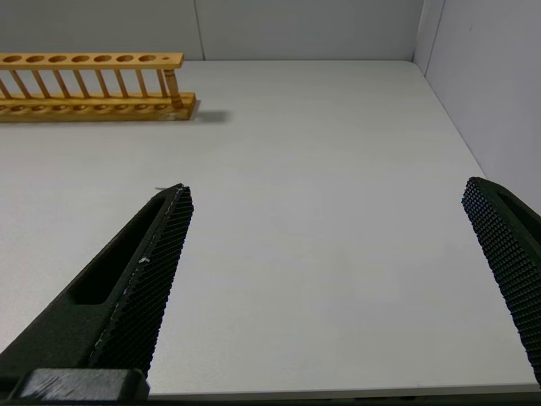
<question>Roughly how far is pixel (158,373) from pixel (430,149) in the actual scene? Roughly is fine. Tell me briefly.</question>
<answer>About 45cm, straight-line.</answer>
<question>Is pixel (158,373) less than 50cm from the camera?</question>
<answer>Yes</answer>
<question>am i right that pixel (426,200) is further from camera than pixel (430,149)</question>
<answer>No</answer>
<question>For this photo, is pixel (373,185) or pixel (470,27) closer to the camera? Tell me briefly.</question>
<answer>Pixel (373,185), by the look of it.</answer>
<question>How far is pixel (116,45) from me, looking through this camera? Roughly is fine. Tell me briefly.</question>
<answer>Roughly 75cm from the viewpoint.</answer>
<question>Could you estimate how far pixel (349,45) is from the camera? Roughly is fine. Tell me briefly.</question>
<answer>About 74cm.</answer>
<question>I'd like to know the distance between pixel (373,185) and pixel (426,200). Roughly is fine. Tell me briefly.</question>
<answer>I'd say 7cm.</answer>
